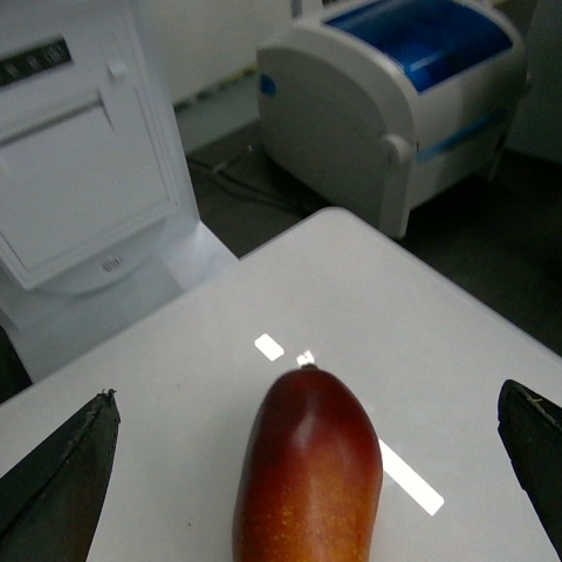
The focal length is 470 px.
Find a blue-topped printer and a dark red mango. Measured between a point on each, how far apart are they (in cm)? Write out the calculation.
Blue-topped printer: at (388, 98), depth ≈ 35.8 cm
Dark red mango: at (310, 486), depth ≈ 19.0 cm
Difference across the image ≈ 23.9 cm
Depth difference = 35.8 − 19.0 = 16.8 cm
Distance = √(difference across the image² + depth difference²) = √(23.9² + 16.8²) = 29.2 cm
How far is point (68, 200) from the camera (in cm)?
28.5
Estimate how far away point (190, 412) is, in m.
0.28
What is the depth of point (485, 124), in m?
0.42
